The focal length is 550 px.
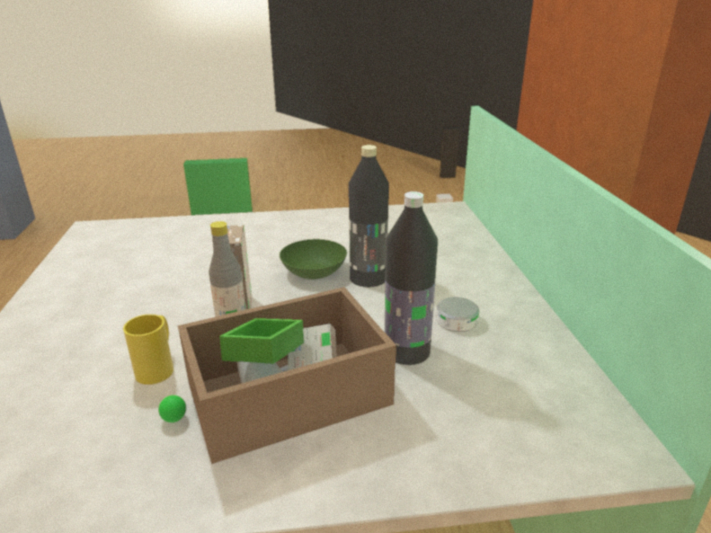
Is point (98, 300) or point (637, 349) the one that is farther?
point (98, 300)

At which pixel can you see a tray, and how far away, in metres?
(262, 345), 0.813 metres

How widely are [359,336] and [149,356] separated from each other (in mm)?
357

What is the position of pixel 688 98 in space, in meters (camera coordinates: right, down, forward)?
(0.885, -0.447, 1.468)

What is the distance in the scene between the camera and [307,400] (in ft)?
2.714

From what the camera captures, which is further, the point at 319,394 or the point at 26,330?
the point at 26,330

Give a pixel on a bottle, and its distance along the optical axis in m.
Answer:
(225, 273), 1.014 m

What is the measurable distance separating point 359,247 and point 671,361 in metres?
0.633

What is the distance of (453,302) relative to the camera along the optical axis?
3.695 ft

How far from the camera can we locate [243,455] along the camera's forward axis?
817 mm

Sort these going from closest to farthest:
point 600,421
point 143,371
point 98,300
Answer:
point 600,421, point 143,371, point 98,300

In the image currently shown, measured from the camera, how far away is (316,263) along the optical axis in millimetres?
1347

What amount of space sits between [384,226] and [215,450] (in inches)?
23.54

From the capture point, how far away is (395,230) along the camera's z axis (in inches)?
35.81

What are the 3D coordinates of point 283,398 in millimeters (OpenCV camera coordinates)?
(-105, 193, 806)

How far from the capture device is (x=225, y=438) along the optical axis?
792 mm

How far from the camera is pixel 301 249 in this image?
135.7cm

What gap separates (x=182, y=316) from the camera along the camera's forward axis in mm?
1150

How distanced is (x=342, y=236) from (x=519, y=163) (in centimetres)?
49.2

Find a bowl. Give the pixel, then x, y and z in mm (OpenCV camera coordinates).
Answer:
(313, 258), at (-104, -20, 1358)
